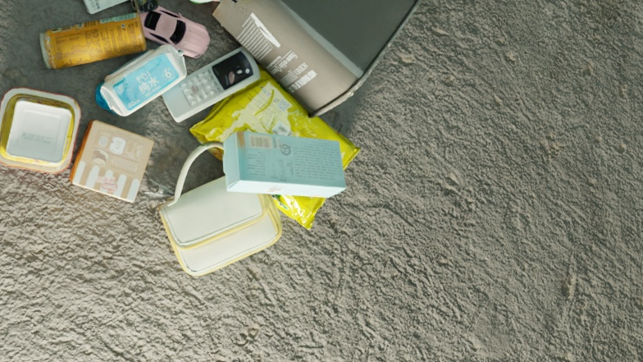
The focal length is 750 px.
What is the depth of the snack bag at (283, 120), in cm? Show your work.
Endpoints: (211, 108), (324, 201)
Real size ≈ 22.7 cm
Apparent size = √((324 - 211)² + (201 - 108)²) = 146 px
Depth = focal length · real size / apparent size = 750 · 22.7 / 146 = 116.6 cm
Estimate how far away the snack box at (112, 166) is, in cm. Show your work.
Endpoints: (76, 154), (143, 177)
Real size ≈ 10.3 cm
Apparent size = √((143 - 76)² + (177 - 154)²) = 71 px
Depth = focal length · real size / apparent size = 750 · 10.3 / 71 = 108.8 cm
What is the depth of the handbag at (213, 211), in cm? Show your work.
Endpoints: (192, 151), (242, 259)
Real size ≈ 17.5 cm
Apparent size = √((242 - 192)² + (259 - 151)²) = 119 px
Depth = focal length · real size / apparent size = 750 · 17.5 / 119 = 110.3 cm
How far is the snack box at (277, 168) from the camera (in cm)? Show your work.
Endpoints: (222, 160), (343, 168)
Real size ≈ 17.3 cm
Apparent size = √((343 - 222)² + (168 - 160)²) = 121 px
Depth = focal length · real size / apparent size = 750 · 17.3 / 121 = 107.2 cm
